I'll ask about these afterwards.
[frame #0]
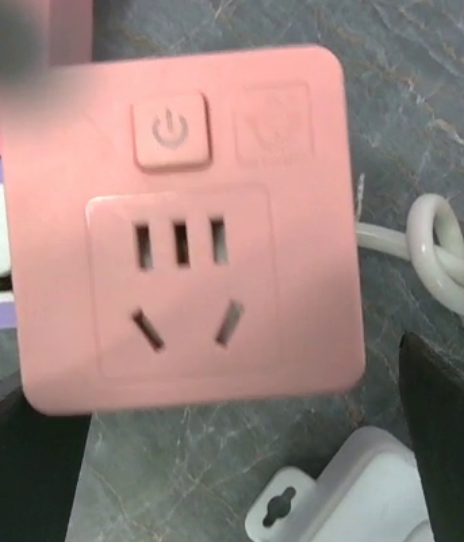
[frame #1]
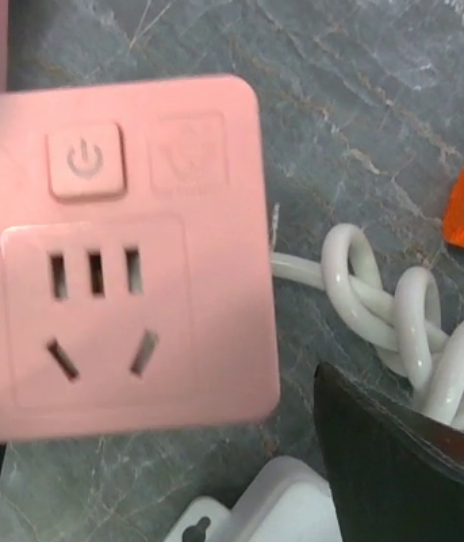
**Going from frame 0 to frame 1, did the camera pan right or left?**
right

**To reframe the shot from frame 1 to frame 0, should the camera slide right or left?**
left

